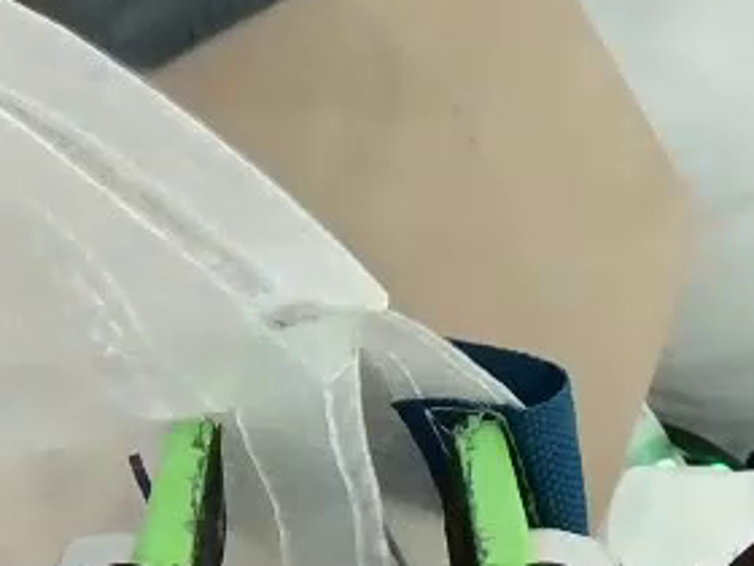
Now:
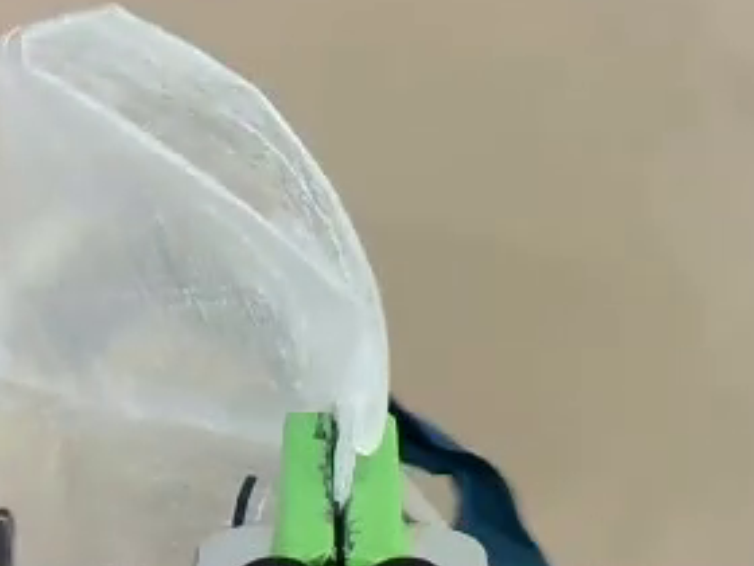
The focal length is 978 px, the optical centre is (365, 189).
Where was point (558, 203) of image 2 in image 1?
hidden
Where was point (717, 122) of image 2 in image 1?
[409, 138]
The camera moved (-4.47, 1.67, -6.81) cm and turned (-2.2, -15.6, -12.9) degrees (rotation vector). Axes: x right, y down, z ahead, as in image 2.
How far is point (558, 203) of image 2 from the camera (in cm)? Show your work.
Same point in image 1: hidden, so can't triangulate
Estimated depth ≈ 55.1 cm
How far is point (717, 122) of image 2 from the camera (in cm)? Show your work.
Same point in image 1: (409, 138)
Lens distortion: too large to triangulate
Estimated depth ≈ 63.1 cm
